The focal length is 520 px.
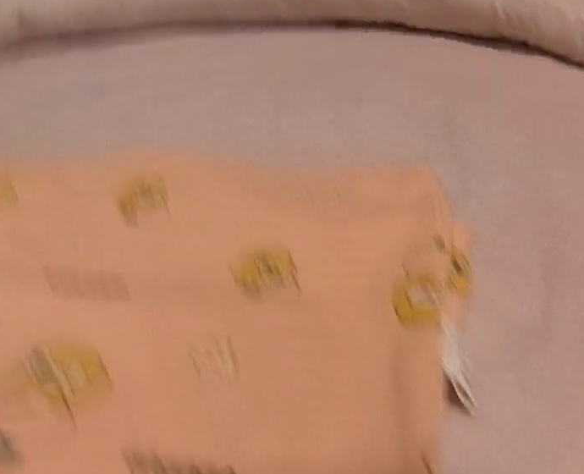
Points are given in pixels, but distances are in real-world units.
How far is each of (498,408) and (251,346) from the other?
74 millimetres

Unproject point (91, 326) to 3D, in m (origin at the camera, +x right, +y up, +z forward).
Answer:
(-0.063, -0.027, 0.155)

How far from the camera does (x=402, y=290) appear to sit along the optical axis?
0.526 feet

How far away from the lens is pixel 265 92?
279 mm

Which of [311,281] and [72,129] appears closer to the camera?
[311,281]

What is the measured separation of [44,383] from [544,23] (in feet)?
1.185

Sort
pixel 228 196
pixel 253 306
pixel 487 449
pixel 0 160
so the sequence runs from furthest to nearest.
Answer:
pixel 0 160 → pixel 228 196 → pixel 253 306 → pixel 487 449

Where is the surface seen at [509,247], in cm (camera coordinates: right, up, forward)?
(8.0, 0.0, 18.2)

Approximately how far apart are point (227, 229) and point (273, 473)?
9.0 cm

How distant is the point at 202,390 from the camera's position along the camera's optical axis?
0.137 meters

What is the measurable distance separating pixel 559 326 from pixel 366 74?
0.187m

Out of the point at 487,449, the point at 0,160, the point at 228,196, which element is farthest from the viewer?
the point at 0,160

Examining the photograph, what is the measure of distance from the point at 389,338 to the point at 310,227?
52 mm

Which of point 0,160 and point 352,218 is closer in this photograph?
point 352,218

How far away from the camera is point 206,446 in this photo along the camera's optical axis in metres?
0.125

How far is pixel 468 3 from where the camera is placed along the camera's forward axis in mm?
314

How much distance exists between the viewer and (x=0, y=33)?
15.30 inches

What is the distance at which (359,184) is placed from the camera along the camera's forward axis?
202 millimetres

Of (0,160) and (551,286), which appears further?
(0,160)

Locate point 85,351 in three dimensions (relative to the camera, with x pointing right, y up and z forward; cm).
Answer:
(-6.3, -3.4, 14.8)

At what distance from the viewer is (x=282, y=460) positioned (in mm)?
122

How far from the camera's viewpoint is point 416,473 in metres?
0.118
